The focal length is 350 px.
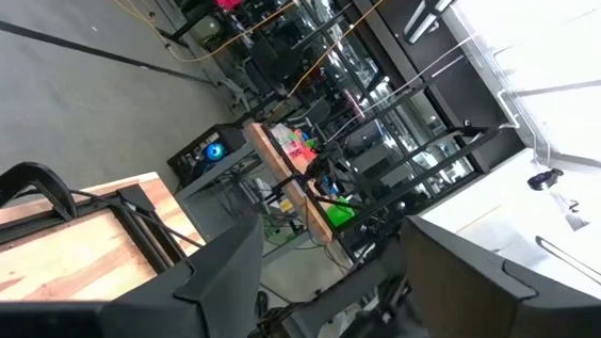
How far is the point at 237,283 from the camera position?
7.6cm

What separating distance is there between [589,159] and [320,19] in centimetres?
329.9

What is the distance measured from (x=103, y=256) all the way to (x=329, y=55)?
13.556 ft

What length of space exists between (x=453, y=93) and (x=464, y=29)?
2.495 ft

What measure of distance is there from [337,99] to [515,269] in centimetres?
431.1

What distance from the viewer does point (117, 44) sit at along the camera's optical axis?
9.938ft

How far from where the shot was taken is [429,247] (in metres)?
0.09

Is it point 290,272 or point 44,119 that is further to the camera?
point 290,272

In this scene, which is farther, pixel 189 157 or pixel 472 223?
pixel 472 223

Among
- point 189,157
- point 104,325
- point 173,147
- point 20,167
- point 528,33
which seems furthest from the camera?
point 528,33

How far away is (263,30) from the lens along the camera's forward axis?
4.31 m

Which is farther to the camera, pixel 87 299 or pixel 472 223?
pixel 472 223

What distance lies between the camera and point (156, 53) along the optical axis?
364.7 centimetres

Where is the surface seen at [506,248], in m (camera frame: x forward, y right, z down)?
(3.734, 2.270, 0.880)

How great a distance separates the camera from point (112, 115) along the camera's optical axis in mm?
2344

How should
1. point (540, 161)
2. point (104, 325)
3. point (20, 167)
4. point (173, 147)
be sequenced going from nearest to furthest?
point (104, 325) → point (20, 167) → point (173, 147) → point (540, 161)

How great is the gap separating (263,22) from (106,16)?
1770 millimetres

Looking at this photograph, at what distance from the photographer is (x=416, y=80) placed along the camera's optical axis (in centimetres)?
429.5

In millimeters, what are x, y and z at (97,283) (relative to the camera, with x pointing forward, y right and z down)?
(494, -292, 164)

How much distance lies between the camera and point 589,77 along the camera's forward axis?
2.84 m

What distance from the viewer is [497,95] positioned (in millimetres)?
4155

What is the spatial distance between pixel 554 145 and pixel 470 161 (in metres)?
0.96

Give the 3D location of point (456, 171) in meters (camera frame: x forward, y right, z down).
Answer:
(4.547, 2.074, 0.028)
